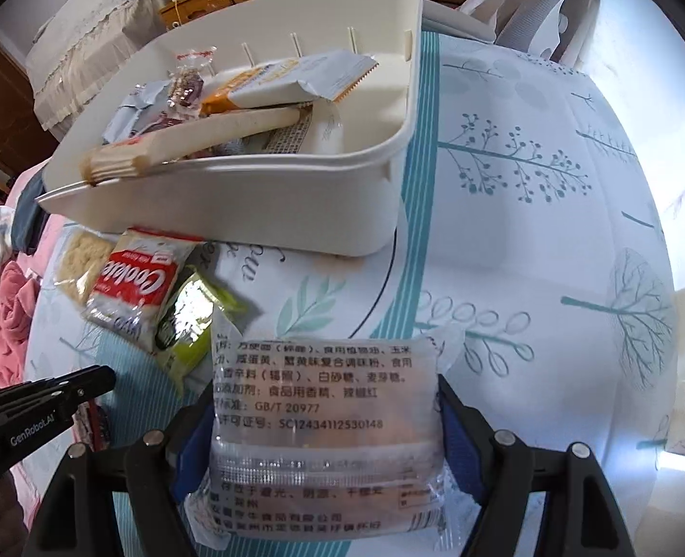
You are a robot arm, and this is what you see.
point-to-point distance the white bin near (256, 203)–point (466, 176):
13.5 cm
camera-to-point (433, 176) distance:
17.4 cm
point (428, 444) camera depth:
8.0 cm
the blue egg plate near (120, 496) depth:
not in view
